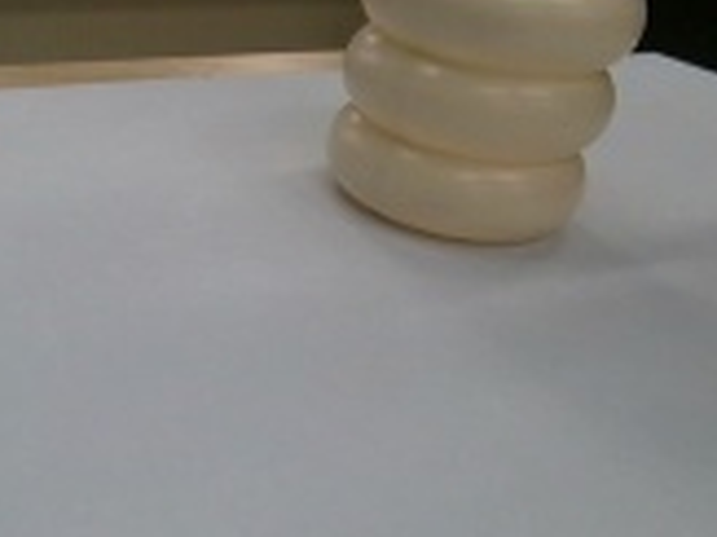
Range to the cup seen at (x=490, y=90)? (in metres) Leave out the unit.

0.349

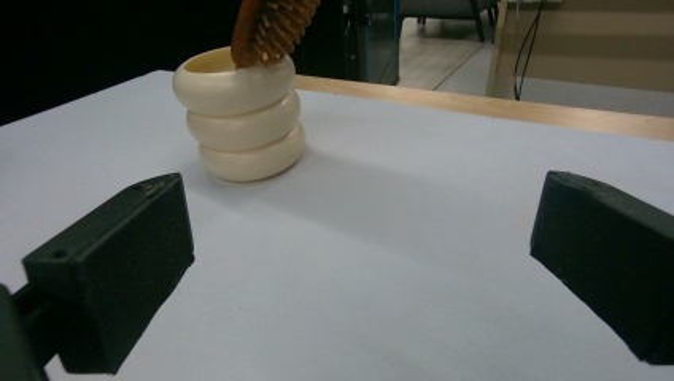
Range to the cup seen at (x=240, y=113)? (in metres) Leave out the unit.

0.276

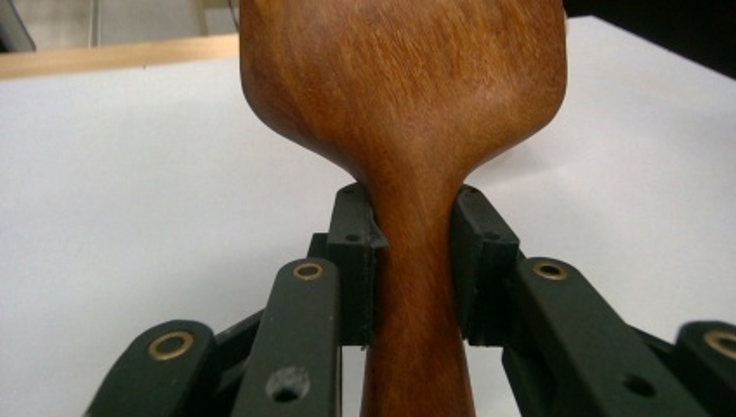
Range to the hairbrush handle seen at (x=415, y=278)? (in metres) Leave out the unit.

0.074

